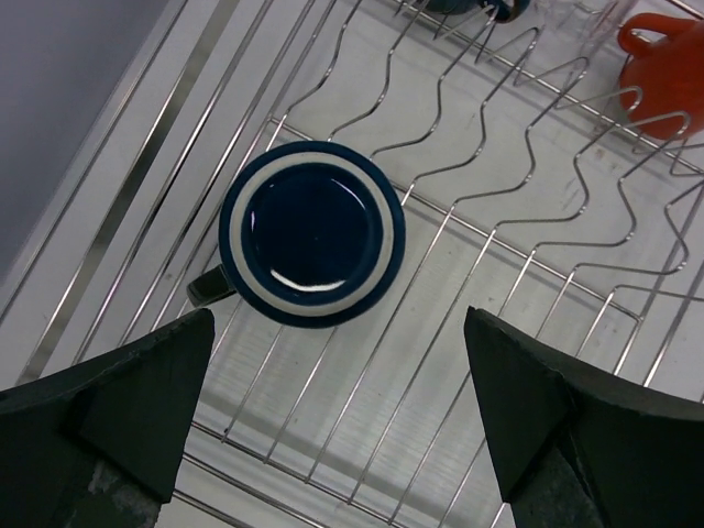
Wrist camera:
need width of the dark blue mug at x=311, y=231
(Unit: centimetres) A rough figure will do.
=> 8 cm
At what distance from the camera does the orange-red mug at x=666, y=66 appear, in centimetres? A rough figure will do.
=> 25 cm
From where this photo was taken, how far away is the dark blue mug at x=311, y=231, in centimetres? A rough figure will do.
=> 18 cm
